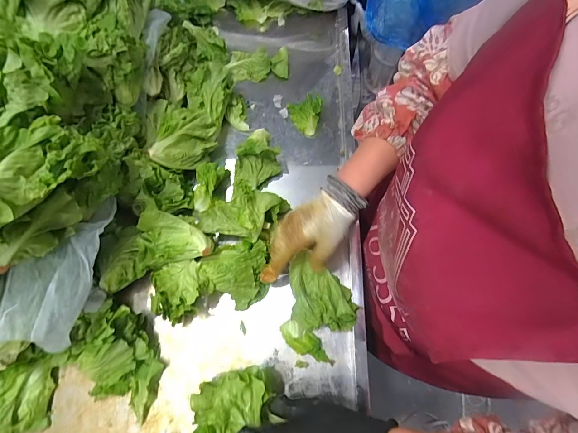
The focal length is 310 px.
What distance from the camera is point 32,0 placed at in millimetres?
399

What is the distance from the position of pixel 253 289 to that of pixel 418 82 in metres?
0.355

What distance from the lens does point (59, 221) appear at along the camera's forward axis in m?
0.371

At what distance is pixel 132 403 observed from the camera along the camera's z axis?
0.437 metres

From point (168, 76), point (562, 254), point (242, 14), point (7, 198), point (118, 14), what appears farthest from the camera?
point (242, 14)

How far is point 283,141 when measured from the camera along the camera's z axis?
0.579 m

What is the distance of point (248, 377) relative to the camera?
38.5cm

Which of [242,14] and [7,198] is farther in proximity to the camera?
[242,14]

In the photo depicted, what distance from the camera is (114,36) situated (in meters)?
0.438

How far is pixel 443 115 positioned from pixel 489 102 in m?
0.042

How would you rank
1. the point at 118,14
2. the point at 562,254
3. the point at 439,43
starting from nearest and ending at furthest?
the point at 562,254 < the point at 439,43 < the point at 118,14

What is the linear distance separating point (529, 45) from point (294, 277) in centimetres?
35.6

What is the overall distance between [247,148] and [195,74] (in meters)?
0.179

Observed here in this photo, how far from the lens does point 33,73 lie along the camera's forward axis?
0.351m

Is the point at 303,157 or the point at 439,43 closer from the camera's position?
the point at 439,43

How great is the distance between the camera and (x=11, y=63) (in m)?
0.340

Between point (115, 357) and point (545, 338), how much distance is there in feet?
1.523

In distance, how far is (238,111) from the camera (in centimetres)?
58.1

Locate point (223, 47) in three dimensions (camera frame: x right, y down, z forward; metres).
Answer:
(-0.127, -0.329, 0.613)

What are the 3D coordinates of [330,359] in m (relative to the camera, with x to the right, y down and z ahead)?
(0.060, 0.209, 0.459)

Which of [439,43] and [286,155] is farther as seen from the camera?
[286,155]

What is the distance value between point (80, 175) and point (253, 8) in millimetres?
524

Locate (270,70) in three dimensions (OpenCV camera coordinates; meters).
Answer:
(-0.037, -0.286, 0.617)
